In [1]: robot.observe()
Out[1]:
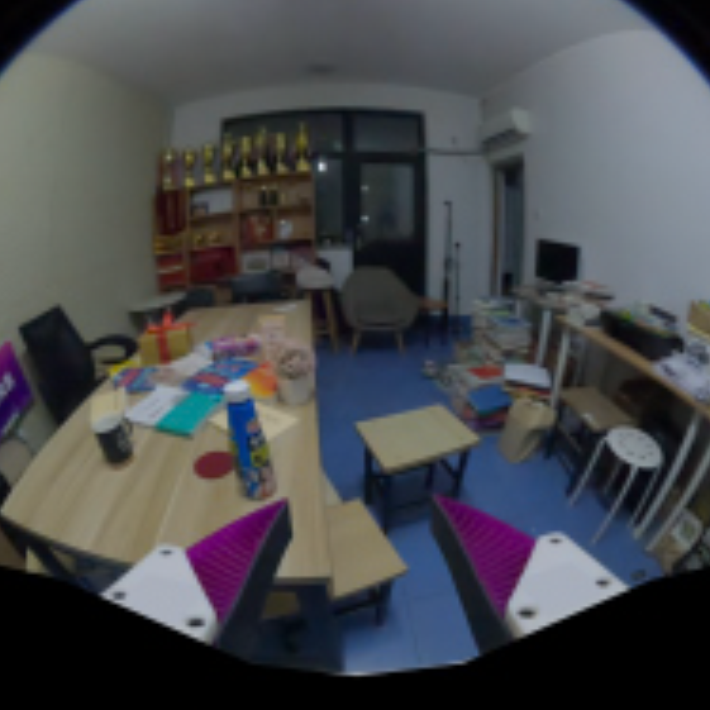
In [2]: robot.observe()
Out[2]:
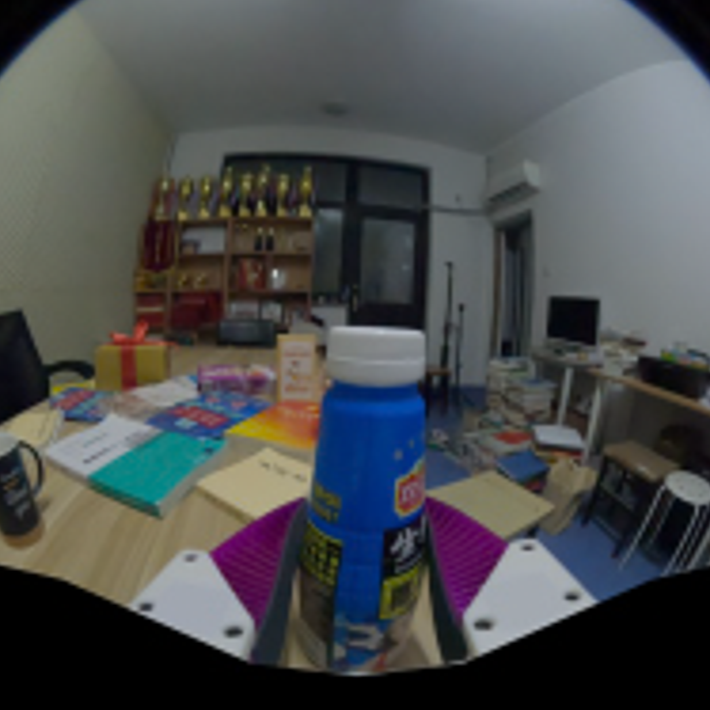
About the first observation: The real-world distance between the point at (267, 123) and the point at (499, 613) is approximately four hundred thirteen centimetres.
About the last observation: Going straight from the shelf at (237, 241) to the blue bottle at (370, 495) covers three hundred thirty-seven centimetres.
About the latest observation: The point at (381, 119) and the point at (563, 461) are three hundred fifty-three centimetres apart.
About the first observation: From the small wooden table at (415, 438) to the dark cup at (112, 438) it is one hundred one centimetres.
